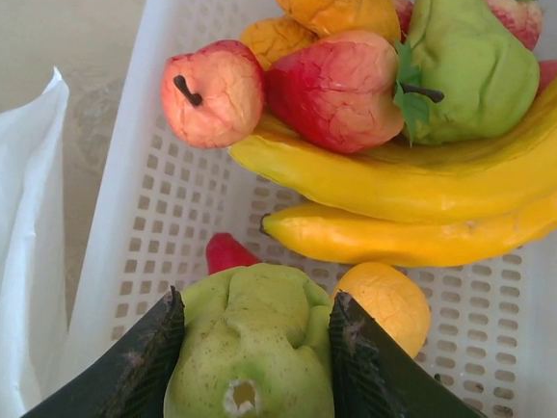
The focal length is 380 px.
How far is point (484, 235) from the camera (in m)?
0.198
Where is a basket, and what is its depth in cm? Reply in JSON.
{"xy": [494, 346], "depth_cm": 21.7}
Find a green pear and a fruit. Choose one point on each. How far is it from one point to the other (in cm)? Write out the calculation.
Green pear: pixel (466, 56), depth ~ 16.3 cm
Fruit: pixel (212, 91), depth ~ 16.4 cm
Difference in the image plane ~ 11.1 cm
Depth difference = 16.4 - 16.3 = 0.1 cm
Distance = sqrt(difference in the image plane**2 + depth difference**2) = sqrt(11.1**2 + 0.1**2) = 11.1 cm
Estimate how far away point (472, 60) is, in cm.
16.4
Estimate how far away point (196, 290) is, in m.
0.102
